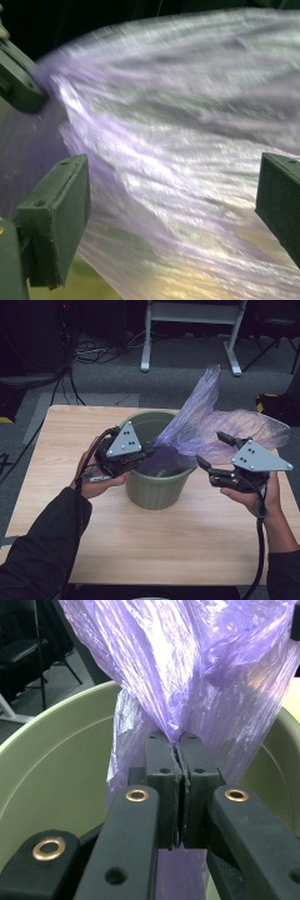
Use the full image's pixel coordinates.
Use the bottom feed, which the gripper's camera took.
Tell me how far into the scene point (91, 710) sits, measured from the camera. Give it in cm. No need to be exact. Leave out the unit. 25
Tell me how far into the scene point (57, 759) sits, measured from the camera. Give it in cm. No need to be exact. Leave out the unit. 24
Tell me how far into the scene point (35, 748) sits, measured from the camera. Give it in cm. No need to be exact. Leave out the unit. 23
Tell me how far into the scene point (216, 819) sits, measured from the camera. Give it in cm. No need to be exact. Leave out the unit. 7
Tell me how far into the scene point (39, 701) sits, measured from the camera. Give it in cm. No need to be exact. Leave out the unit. 211
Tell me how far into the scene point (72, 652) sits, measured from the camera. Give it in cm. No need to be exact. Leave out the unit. 250
